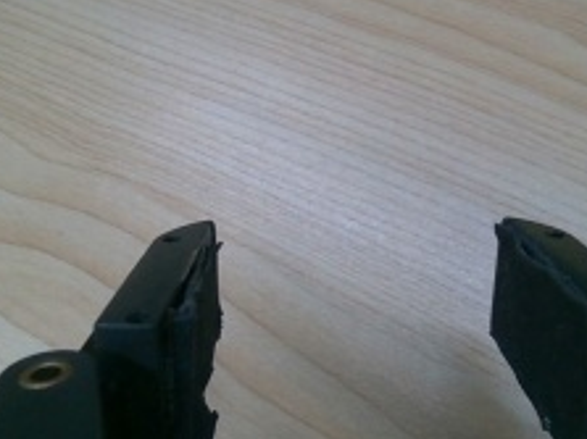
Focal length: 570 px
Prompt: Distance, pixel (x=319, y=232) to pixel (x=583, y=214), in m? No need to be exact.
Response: 0.06 metres

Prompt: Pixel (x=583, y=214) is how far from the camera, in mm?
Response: 132 millimetres

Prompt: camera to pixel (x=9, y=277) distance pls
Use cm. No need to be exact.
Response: 15 centimetres

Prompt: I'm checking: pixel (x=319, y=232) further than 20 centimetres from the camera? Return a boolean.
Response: false

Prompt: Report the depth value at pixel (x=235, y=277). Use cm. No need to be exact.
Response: 14 centimetres

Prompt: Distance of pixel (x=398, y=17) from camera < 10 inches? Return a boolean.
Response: true

